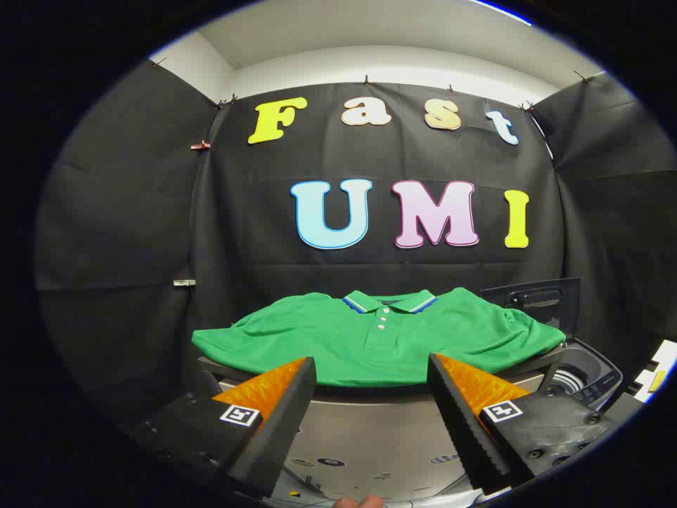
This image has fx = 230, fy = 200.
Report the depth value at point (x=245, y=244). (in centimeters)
about 92.3 cm

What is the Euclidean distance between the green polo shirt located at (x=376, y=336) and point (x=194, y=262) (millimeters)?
about 945 mm

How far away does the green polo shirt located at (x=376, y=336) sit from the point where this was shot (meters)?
about 0.260 m

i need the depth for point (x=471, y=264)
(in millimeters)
about 857 mm

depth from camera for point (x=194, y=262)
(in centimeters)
about 89.5 cm

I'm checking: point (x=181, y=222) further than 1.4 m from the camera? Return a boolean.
false

